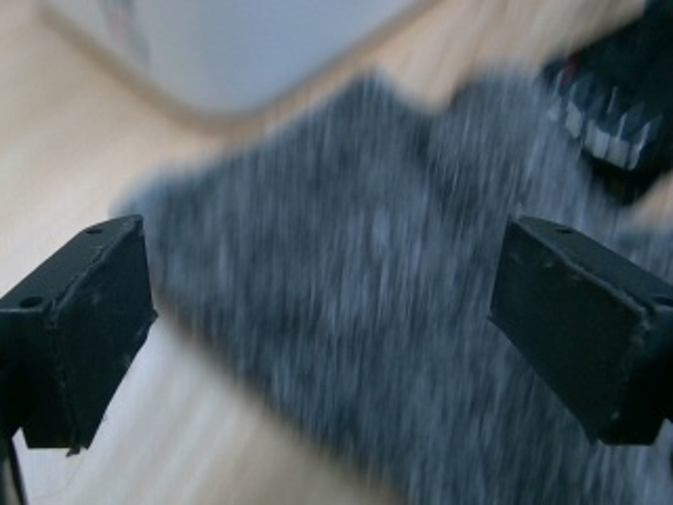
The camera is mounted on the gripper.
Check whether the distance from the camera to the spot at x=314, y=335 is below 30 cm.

Yep

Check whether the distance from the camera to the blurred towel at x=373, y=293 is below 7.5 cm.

Nope

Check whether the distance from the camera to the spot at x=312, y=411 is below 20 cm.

Yep

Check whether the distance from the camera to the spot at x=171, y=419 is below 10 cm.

Nope

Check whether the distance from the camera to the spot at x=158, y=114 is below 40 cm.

Yep

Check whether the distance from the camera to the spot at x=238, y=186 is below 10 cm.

Nope

